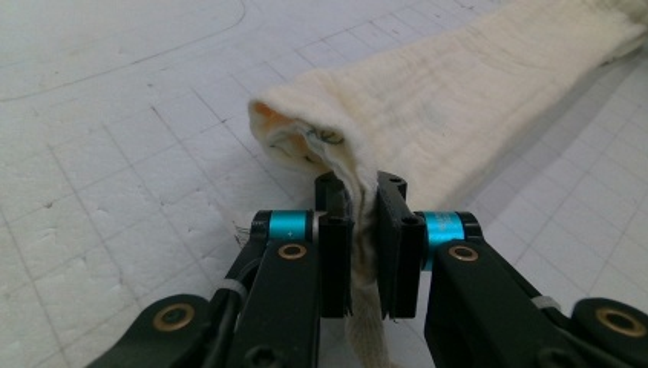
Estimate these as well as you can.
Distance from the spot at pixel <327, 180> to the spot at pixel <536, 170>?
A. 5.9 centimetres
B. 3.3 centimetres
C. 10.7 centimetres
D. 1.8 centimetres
C
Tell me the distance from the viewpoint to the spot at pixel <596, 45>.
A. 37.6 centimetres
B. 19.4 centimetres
B
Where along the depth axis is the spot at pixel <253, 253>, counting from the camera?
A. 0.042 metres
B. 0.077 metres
B
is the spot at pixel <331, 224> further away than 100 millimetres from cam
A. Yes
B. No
B
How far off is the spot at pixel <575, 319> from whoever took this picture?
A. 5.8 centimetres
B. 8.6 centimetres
A
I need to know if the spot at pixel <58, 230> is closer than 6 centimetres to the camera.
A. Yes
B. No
B
